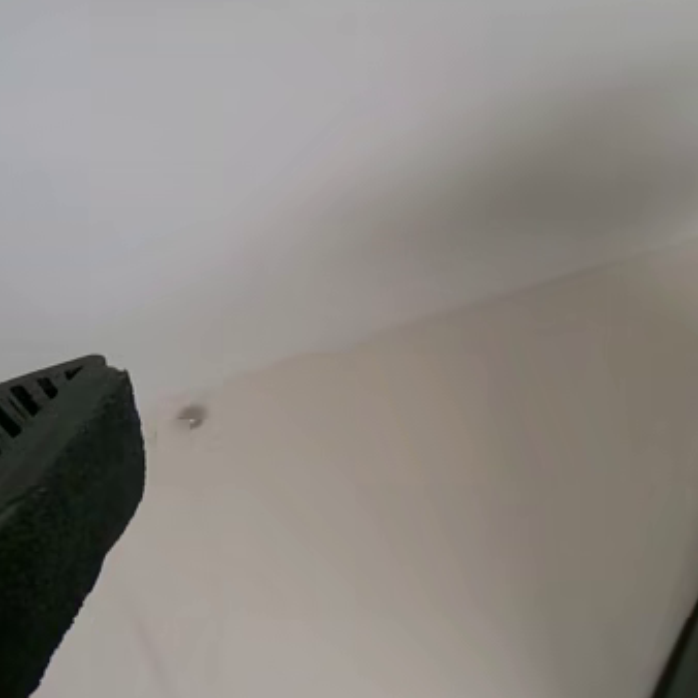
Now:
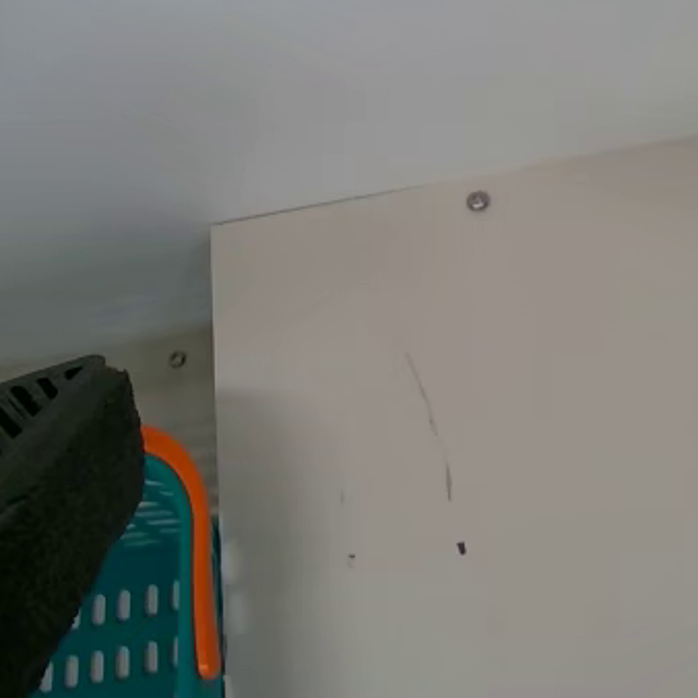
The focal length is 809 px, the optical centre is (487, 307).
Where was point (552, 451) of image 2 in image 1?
[284, 679]
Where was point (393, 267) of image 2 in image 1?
hidden
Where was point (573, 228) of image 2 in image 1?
[288, 437]
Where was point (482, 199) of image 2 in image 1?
[196, 414]
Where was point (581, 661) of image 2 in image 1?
out of view
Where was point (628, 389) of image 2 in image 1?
[356, 597]
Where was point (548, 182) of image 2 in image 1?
[260, 393]
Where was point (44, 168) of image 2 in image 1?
out of view
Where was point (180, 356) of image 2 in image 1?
out of view
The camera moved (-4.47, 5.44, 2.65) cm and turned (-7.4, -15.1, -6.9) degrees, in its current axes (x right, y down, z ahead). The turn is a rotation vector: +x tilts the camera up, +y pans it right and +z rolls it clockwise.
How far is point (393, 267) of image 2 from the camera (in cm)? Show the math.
Match in image 1: hidden, so can't triangulate
Depth ≈ 48.5 cm
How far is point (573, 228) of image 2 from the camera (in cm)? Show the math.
Match in image 1: (288, 437)
Lens distortion: small
Corrected for the turn = (288, 437) rotated by (7.4, 15.1, 6.9) degrees = (498, 318)
Parallax in y = 318 − 228 = 90 px
Pixels from centre = 318 − 307 = 11 px
Depth = (focal length × move down − pixels from centre × move ahead) / parallax = (809 × 5.44 − 11 × 2.65) / 90 = (4400.96 − 29.15) / 90 = 4371.81 / 90 = 48.6 cm
